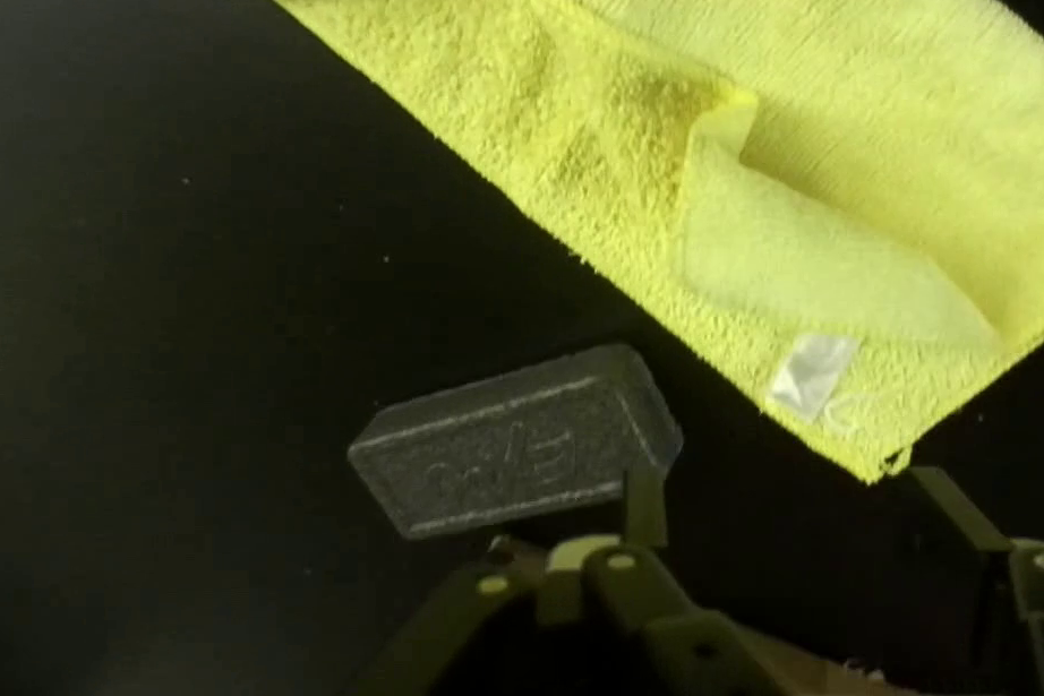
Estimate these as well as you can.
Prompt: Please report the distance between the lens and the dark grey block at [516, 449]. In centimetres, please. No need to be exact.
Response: The distance between the lens and the dark grey block at [516, 449] is 32cm.

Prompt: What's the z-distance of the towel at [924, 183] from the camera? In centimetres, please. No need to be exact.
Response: The towel at [924, 183] appears at a camera distance of 24cm.

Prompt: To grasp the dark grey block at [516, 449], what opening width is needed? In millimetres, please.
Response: A grasp on the dark grey block at [516, 449] requires a jaw opening of about 56mm.

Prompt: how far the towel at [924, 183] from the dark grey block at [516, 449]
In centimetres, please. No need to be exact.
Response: The distance of the towel at [924, 183] from the dark grey block at [516, 449] is about 17cm.

